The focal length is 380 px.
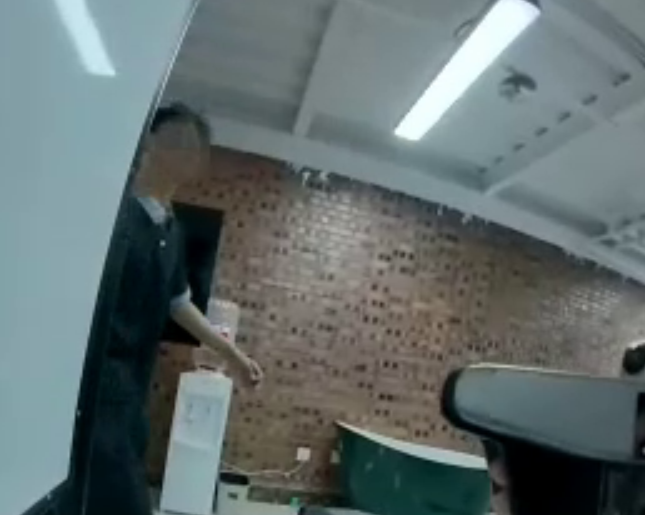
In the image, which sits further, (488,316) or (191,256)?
(488,316)

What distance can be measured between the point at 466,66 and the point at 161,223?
1426mm

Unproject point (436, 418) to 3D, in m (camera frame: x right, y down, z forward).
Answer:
(0.841, 1.135, 2.492)

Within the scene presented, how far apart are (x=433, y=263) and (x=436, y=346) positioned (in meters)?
0.605

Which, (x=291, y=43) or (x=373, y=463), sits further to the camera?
(x=291, y=43)

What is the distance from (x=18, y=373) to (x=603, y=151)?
3252 mm

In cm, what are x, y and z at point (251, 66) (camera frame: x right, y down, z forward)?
(-42.3, -120.9, 227.5)

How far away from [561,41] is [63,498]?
2.515 meters

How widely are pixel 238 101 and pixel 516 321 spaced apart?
269.1 centimetres

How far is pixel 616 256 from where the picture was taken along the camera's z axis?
3.430 m

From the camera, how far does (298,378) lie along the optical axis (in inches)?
90.30

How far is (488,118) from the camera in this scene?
2.430 metres

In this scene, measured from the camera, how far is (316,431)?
88.30 inches

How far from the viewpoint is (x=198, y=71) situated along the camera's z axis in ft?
7.642

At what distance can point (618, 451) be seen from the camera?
11.2 centimetres

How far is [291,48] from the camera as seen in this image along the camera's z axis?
2118 millimetres

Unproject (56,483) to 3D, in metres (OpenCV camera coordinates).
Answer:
(-0.275, 0.224, 0.284)

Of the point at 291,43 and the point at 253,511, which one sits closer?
the point at 253,511

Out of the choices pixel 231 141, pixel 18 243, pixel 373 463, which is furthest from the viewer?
pixel 231 141

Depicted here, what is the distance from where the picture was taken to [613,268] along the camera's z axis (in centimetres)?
338.2

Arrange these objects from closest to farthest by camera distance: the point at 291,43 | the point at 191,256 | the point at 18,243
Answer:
the point at 18,243
the point at 191,256
the point at 291,43

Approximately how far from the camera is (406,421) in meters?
2.426

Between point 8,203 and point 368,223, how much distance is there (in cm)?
254.0
